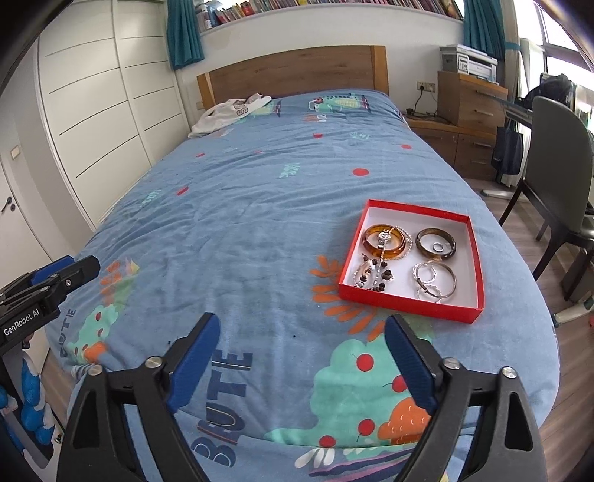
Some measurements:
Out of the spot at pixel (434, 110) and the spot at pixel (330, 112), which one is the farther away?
spot at pixel (434, 110)
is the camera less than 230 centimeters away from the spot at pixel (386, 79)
Yes
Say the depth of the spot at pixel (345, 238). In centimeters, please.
39.9
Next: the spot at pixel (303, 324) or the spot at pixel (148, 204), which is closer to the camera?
spot at pixel (303, 324)
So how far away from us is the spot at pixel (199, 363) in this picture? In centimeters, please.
8.3
